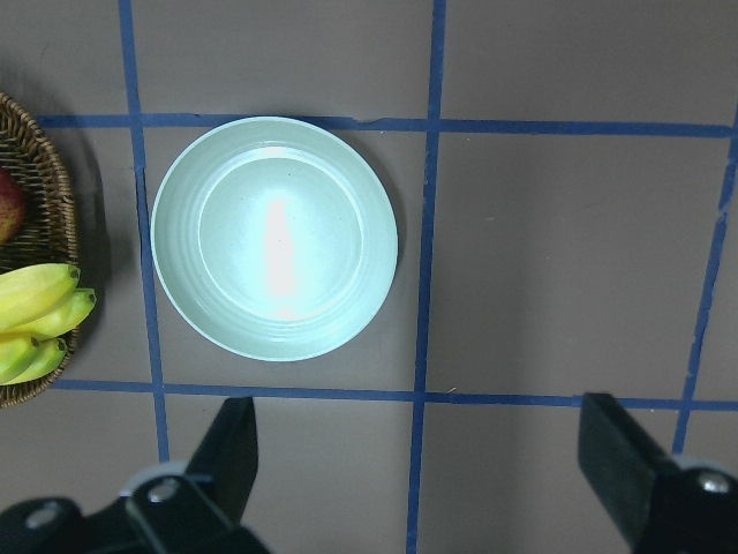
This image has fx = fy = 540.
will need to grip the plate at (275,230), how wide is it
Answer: 0.197 m
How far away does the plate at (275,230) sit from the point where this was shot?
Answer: 0.446 m
